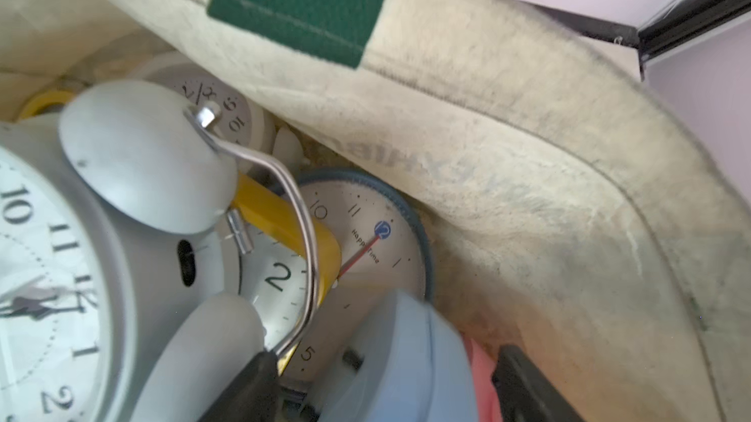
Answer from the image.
[request] Up or down from the gripper's aim in the wrist cam: how far to the big white twin-bell clock seen at x=10, y=282?
(1) 23 mm up
(2) 23 mm down
[reply] (1) 23 mm up
[request] Estimate how much forward motion is left before the fingertips draw even with the big white twin-bell clock seen at x=10, y=282.
[reply] 6 mm
[request] gripper to the big white twin-bell clock seen at x=10, y=282: go left or go right?
(1) right
(2) left
[reply] (2) left
